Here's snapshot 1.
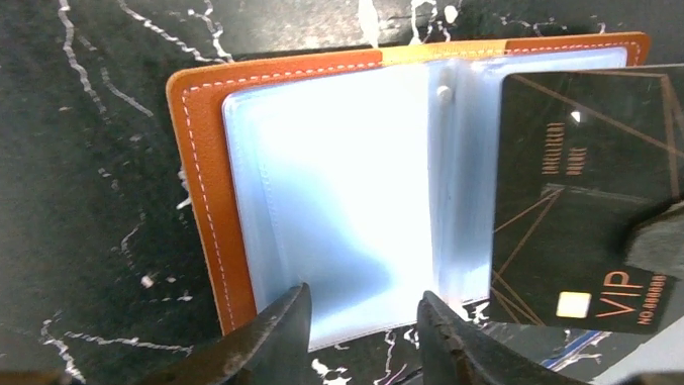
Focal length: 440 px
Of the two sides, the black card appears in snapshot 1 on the right.
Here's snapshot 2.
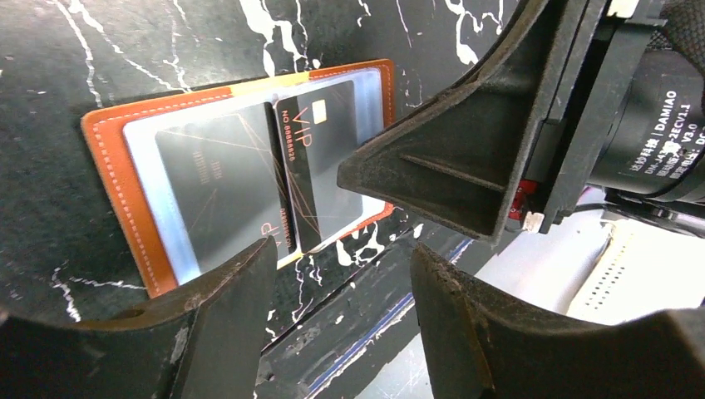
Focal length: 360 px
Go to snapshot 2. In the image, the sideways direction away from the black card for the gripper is right.
